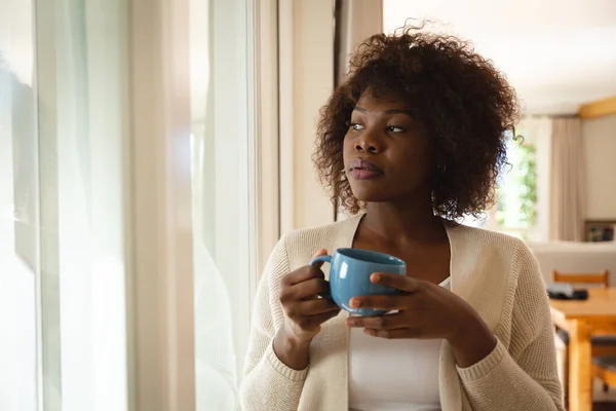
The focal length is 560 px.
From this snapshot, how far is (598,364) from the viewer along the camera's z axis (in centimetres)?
292

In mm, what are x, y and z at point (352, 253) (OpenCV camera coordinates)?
(62, 66, 768)

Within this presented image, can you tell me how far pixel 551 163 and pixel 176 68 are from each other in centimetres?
856

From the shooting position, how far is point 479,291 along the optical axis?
0.94m

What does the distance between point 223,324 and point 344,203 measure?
0.41m

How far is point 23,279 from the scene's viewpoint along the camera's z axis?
0.55m

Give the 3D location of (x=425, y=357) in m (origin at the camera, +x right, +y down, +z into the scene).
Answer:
(0.19, 0.25, 0.90)

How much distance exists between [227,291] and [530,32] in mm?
3878

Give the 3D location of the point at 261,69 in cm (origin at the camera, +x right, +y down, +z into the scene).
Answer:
(-15, -43, 176)

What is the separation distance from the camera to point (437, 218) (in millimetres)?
1071

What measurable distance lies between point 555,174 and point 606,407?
5.46m

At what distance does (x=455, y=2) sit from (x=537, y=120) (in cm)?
537

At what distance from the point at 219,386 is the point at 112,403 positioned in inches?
21.7

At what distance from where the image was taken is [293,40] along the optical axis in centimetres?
190

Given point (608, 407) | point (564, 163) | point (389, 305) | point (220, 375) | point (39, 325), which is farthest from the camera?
point (564, 163)

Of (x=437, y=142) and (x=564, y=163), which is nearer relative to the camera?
(x=437, y=142)

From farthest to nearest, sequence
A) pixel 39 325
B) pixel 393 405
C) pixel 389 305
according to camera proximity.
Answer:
pixel 393 405, pixel 389 305, pixel 39 325

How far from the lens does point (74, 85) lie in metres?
0.63

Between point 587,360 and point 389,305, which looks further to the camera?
point 587,360

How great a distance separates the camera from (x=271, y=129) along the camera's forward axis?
6.14 ft

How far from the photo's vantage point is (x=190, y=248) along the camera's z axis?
860mm

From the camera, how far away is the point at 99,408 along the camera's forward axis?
27.2 inches

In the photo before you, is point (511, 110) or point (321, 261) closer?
point (321, 261)
